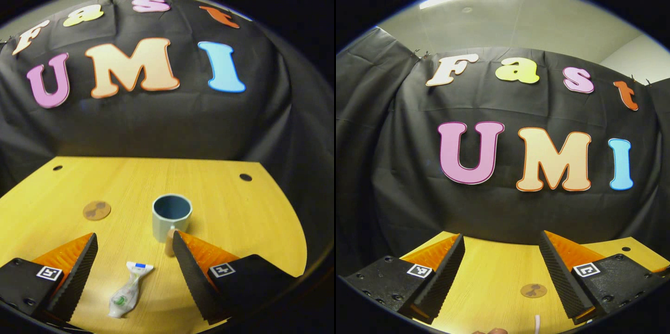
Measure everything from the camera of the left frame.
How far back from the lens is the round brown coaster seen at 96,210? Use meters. About 0.42m
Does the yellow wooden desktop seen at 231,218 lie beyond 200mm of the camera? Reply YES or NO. YES
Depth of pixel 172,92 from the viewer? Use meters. About 0.58m
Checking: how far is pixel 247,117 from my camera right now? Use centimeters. About 63cm
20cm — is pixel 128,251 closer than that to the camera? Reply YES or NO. NO
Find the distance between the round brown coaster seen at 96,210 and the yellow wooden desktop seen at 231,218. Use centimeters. About 44cm
